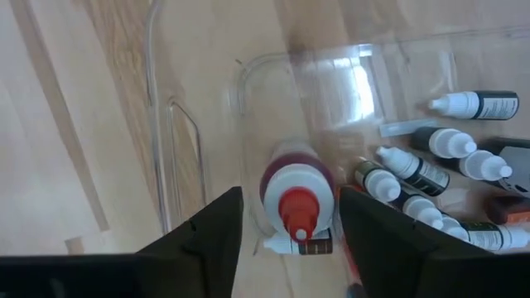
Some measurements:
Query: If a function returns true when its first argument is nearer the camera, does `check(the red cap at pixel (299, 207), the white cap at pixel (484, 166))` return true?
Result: Yes.
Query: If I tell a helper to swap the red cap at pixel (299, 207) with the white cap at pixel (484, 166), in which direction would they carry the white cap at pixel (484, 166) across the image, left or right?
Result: Left.
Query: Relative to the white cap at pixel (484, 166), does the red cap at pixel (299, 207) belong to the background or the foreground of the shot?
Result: The foreground.
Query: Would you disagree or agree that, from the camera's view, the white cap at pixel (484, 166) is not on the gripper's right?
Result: Disagree.
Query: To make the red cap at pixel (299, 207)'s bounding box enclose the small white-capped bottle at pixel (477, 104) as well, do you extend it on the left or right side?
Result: Right.
